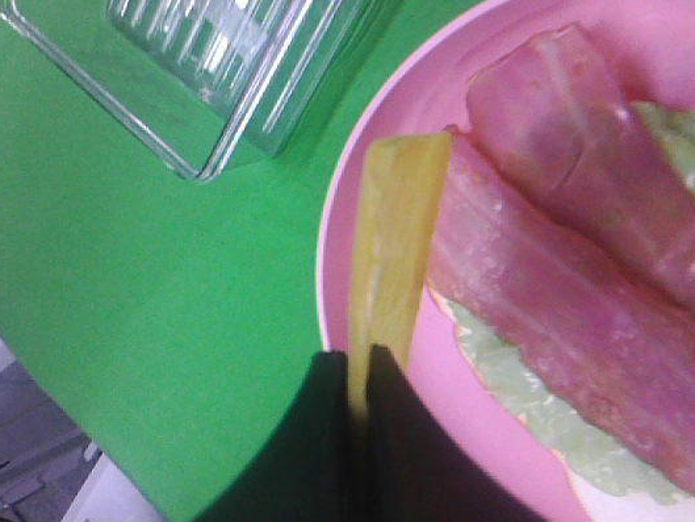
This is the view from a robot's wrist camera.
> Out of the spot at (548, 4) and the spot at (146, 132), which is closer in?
The spot at (548, 4) sits closer.
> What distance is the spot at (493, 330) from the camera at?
The spot at (493, 330) sits about 21.3 centimeters away.
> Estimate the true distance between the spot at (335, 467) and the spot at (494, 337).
Just about 13.9 centimeters.
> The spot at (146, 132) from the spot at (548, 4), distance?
About 14.7 centimeters, straight-line.
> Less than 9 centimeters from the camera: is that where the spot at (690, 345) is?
no
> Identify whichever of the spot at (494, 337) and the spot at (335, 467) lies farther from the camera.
I'd go with the spot at (494, 337).
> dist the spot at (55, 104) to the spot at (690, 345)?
Around 31.1 centimeters, point to point.
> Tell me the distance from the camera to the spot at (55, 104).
34.1 centimeters or so.
